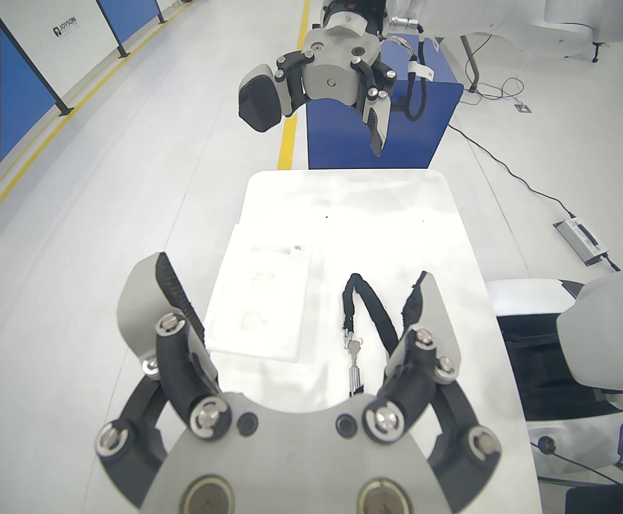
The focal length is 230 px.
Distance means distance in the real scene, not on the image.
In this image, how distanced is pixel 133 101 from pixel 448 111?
298.3cm

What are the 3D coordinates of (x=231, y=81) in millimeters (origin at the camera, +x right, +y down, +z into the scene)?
(-682, -1832, 2303)

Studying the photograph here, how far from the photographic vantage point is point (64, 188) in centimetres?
171.5

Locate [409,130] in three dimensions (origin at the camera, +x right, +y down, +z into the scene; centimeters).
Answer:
(32.5, -38.1, 66.6)

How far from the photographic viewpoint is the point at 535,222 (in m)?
1.294

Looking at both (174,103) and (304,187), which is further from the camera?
(174,103)

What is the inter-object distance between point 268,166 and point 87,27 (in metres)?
3.296

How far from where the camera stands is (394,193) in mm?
662

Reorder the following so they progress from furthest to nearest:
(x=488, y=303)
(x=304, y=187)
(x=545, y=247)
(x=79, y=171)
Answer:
(x=79, y=171), (x=545, y=247), (x=304, y=187), (x=488, y=303)

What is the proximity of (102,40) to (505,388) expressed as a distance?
484.1cm

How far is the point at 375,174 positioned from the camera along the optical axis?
27.77 inches

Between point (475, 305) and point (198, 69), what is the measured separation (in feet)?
11.196

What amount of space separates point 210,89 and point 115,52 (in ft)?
7.082

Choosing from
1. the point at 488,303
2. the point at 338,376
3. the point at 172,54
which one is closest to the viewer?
the point at 338,376

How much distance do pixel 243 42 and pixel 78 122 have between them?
2.171m

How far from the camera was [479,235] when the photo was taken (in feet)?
4.183

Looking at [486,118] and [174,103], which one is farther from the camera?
[174,103]

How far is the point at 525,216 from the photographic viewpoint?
1318 mm

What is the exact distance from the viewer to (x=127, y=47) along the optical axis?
316.9 centimetres

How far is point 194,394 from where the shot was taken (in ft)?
0.216

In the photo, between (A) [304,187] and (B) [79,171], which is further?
(B) [79,171]

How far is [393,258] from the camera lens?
22.08 inches

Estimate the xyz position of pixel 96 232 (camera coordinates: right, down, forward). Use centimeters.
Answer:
(-132.1, -18.3, 146.7)
